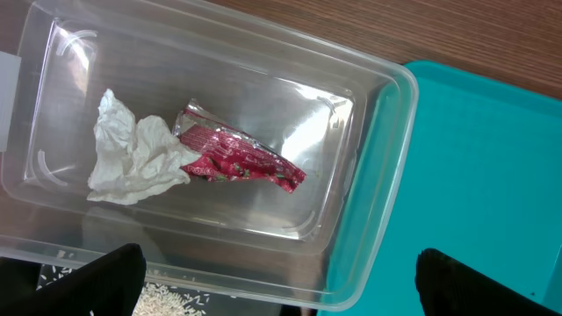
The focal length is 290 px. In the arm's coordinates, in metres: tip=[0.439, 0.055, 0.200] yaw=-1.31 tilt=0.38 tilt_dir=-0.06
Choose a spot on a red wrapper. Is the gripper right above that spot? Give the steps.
Red wrapper: pixel (237, 159)
Going straight down, the gripper lands at: (257, 178)
Offset right in the image ≈ -0.018 m
Offset up in the image ≈ 0.017 m
Image right, in the arm's axes = (cos(yaw), sin(yaw)) = (cos(-1.31), sin(-1.31)) = (0.258, -0.966)
Image up, in the arm's axes = (-sin(yaw), cos(yaw)) = (0.966, 0.258)
Move = offset right × image right + offset up × image up = -0.018 × (0.258, -0.966) + 0.017 × (0.966, 0.258) = (0.012, 0.022) m
New position = tip + move = (0.439, 0.055) + (0.012, 0.022) = (0.451, 0.077) m
Distance to move = √(0.012² + 0.022²) = 0.025 m
Lined up (within 0.02 m)? 0.025 ≥ 0.02, so no
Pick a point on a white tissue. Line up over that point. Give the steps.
White tissue: pixel (143, 154)
Going straight down, the gripper lands at: (257, 178)
Offset right in the image ≈ -0.096 m
Offset up in the image ≈ 0.024 m
Image right, in the arm's axes = (cos(yaw), sin(yaw)) = (cos(-1.31), sin(-1.31)) = (0.258, -0.966)
Image up, in the arm's axes = (-sin(yaw), cos(yaw)) = (0.966, 0.258)
Move = offset right × image right + offset up × image up = -0.096 × (0.258, -0.966) + 0.024 × (0.966, 0.258) = (-0.002, 0.099) m
New position = tip + move = (0.439, 0.055) + (-0.002, 0.099) = (0.437, 0.154) m
Distance to move = √((-0.002)² + 0.099²) = 0.099 m
Lined up already (within 0.02 m)? 0.099 ≥ 0.02, so no
